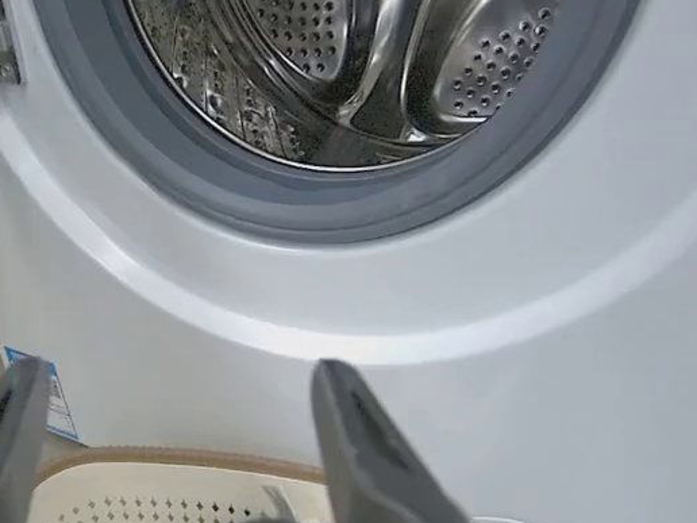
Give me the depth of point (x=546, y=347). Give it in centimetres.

39.6 centimetres

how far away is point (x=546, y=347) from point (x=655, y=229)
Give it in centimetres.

7.8 centimetres

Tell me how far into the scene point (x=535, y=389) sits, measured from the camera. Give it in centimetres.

41.2 centimetres

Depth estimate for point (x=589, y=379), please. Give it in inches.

15.6 inches

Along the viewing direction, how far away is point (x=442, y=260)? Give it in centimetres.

41.2 centimetres

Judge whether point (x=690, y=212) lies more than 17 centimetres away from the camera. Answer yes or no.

Yes

